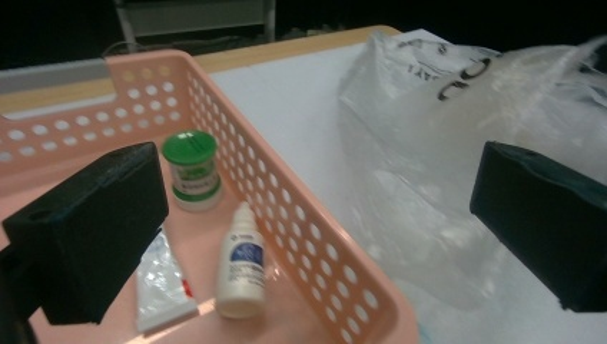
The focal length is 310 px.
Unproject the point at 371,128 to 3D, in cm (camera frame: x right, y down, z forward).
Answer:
(8.0, -5.2, 36.7)

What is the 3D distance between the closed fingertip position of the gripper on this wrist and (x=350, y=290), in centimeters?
8.7

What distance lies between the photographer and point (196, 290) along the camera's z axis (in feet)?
0.690

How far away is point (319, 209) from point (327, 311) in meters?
0.070

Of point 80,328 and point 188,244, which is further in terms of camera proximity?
point 188,244

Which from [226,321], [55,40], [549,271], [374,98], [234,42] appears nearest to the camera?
[549,271]

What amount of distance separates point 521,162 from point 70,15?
5.828 feet

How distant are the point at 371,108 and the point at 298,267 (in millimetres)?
255

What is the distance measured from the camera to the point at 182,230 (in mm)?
242

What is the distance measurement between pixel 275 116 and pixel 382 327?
0.896ft

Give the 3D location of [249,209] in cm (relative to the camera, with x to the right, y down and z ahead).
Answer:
(-4.1, 2.9, 23.8)

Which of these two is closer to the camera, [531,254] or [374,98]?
[531,254]

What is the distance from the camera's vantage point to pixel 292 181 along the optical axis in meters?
0.179

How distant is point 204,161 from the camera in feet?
0.741

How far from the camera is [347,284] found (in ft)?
0.531

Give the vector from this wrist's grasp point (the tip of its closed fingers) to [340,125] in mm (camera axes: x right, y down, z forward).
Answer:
(38, -51, 260)

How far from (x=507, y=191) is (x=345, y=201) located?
21.0 cm

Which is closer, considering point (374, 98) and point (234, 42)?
point (374, 98)

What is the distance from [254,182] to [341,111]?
202mm

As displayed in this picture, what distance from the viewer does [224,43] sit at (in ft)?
5.708

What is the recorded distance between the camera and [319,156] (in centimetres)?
32.4

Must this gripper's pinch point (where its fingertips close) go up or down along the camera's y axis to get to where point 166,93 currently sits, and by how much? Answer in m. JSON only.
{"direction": "up", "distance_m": 0.069}

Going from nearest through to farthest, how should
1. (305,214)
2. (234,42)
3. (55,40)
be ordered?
1. (305,214)
2. (55,40)
3. (234,42)

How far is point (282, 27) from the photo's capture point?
1.977 m

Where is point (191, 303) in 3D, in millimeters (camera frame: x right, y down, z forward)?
(-73, 84, 200)

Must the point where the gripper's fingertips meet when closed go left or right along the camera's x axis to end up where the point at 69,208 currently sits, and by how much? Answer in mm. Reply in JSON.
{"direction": "left", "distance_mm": 46}

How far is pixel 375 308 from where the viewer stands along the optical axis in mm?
147
